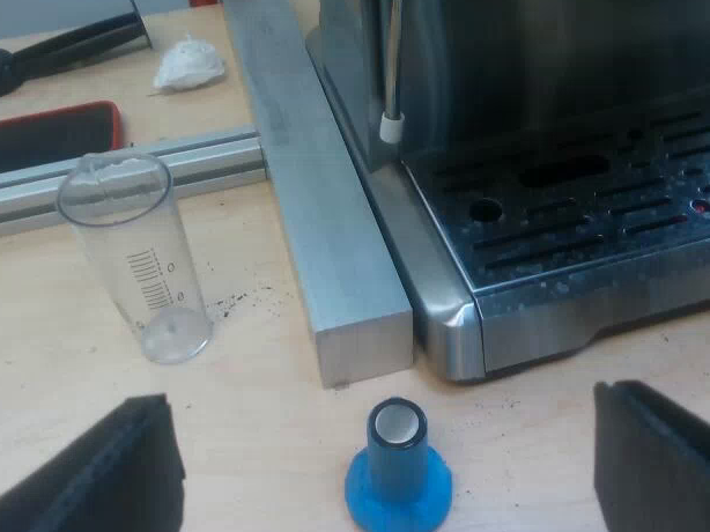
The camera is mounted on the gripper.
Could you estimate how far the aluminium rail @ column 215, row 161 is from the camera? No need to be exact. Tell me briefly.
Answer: 19 inches or so.
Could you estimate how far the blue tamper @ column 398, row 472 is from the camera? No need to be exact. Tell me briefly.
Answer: 12 inches or so.
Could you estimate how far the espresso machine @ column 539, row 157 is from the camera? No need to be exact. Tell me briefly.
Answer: 16 inches or so.
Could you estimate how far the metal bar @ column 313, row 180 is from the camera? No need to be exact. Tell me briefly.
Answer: 16 inches or so.
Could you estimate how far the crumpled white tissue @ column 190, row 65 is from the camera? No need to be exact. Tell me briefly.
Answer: 23 inches or so.
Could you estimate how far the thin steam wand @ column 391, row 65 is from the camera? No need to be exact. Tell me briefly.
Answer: 15 inches or so.
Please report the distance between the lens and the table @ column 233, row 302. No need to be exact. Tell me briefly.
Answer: 17 inches from the camera.
